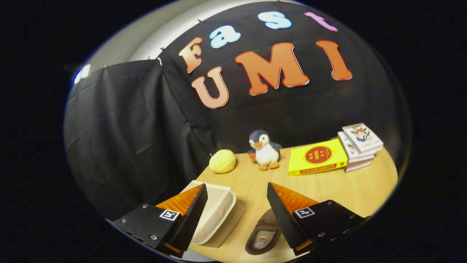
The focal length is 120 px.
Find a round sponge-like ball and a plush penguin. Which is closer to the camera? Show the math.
Round sponge-like ball: at (223, 161), depth ≈ 64.5 cm
Plush penguin: at (266, 152), depth ≈ 57.2 cm
Compare the depths: 57.2 < 64.5
Answer: plush penguin
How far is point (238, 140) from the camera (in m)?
0.982
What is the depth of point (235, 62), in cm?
63.0
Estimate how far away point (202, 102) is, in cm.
95.1
